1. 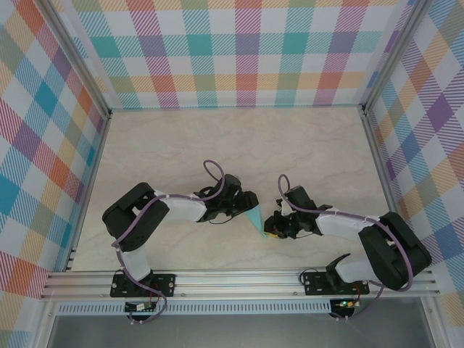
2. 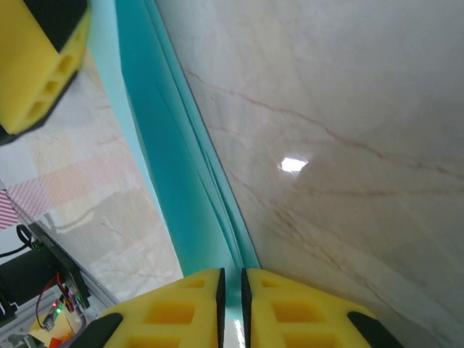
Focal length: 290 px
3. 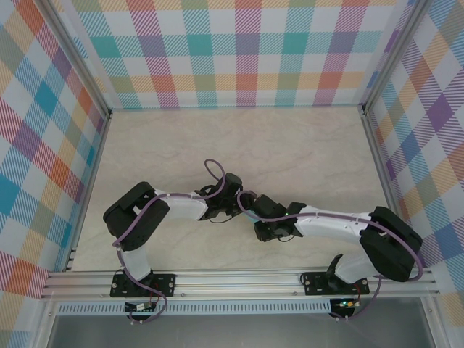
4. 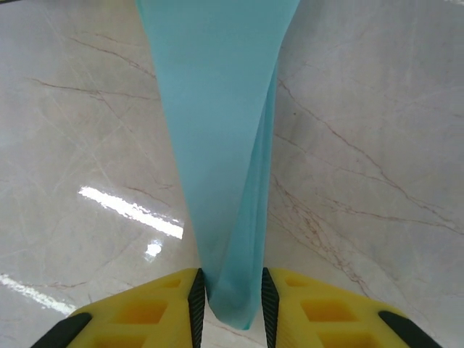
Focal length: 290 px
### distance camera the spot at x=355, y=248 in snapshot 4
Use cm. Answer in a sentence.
The image puts the spot at x=355, y=248 in snapshot 4 at a depth of 9.8 cm.

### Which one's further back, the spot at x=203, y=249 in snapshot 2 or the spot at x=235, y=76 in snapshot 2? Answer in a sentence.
Between the spot at x=203, y=249 in snapshot 2 and the spot at x=235, y=76 in snapshot 2, the greater distance from the camera belongs to the spot at x=203, y=249 in snapshot 2.

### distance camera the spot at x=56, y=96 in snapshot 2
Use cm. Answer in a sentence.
The distance between the lens and the spot at x=56, y=96 in snapshot 2 is 12.5 cm.

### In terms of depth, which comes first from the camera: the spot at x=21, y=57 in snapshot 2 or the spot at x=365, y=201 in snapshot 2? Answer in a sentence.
Between the spot at x=21, y=57 in snapshot 2 and the spot at x=365, y=201 in snapshot 2, the one more in the foreground is the spot at x=365, y=201 in snapshot 2.

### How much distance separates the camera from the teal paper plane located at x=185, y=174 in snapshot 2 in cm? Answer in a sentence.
By my estimate, the teal paper plane located at x=185, y=174 in snapshot 2 is 9.8 cm from the camera.

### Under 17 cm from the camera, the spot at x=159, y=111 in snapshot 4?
yes

